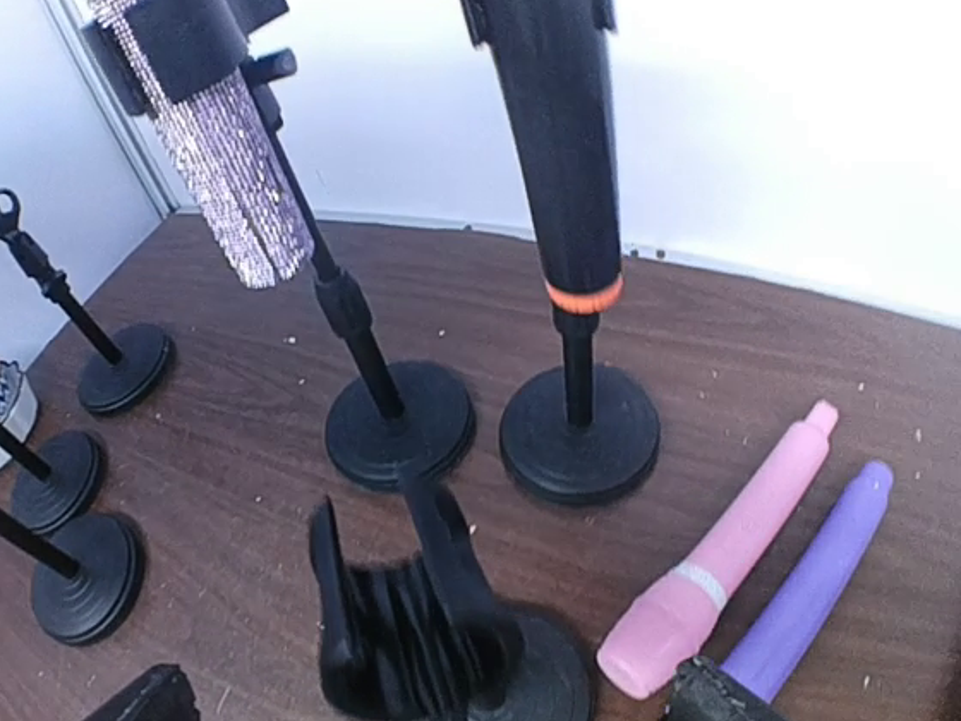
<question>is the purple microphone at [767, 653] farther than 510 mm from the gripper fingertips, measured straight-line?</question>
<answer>no</answer>
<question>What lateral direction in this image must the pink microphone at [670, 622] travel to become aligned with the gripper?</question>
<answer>left</answer>
